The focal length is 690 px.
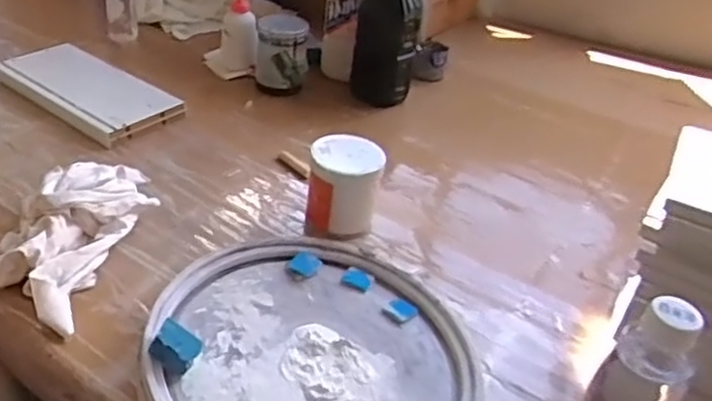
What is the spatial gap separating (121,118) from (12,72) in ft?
0.746

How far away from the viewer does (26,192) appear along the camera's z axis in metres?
0.811

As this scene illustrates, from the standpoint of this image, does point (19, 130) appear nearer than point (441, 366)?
No

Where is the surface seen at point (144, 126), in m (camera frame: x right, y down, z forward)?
(-0.316, -0.110, 0.998)

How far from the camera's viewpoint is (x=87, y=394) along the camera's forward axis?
600mm

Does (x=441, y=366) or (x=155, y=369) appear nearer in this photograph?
(x=155, y=369)

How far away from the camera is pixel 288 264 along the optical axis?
0.757m

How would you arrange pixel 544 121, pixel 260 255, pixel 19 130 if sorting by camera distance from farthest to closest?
pixel 544 121
pixel 19 130
pixel 260 255

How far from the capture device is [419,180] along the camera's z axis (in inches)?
39.55

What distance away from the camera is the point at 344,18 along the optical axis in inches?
47.62

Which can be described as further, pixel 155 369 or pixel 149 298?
pixel 149 298

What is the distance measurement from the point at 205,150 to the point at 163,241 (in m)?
0.248

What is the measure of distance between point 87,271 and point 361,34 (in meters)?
0.636

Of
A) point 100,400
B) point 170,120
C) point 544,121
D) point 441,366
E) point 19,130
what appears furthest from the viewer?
point 544,121

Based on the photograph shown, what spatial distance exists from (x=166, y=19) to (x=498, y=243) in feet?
2.655

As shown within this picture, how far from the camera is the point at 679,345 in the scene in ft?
1.728

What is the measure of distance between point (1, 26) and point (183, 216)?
0.784 m

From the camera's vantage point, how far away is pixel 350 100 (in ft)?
3.918

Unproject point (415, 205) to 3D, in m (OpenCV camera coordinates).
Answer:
(0.077, 0.006, 0.964)

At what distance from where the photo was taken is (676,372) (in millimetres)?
537

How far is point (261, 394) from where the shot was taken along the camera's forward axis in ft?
2.011

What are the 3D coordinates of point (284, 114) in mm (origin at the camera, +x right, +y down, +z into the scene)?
(-119, -142, 1133)

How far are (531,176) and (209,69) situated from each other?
57.8cm
